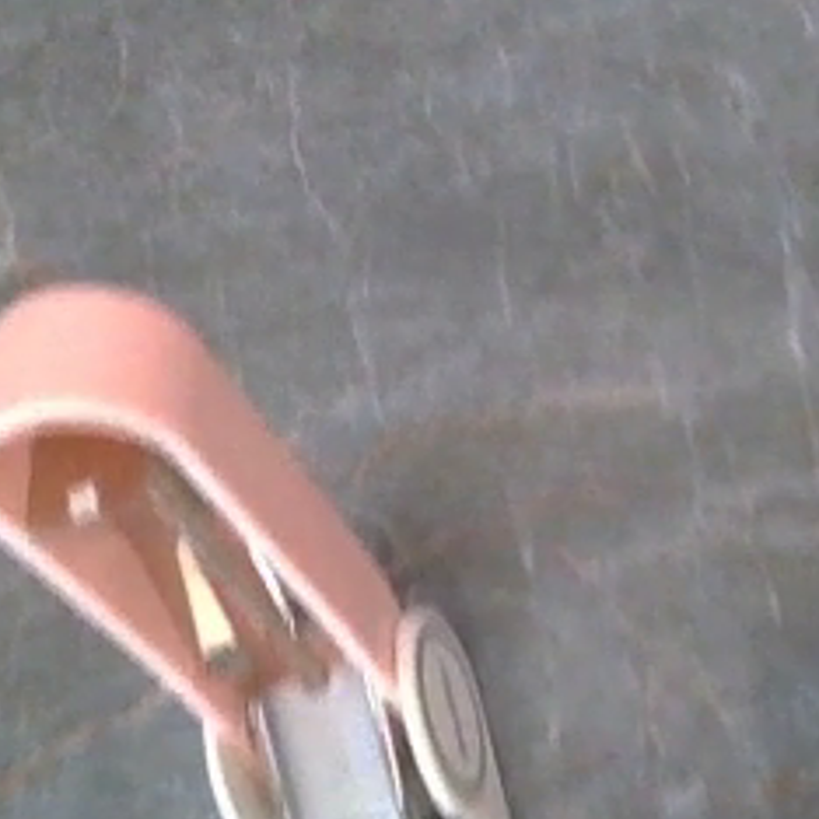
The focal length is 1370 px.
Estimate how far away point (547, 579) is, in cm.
17.7
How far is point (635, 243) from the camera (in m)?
0.178
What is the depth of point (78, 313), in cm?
12.3
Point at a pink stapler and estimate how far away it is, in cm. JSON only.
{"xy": [120, 463], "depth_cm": 12.8}
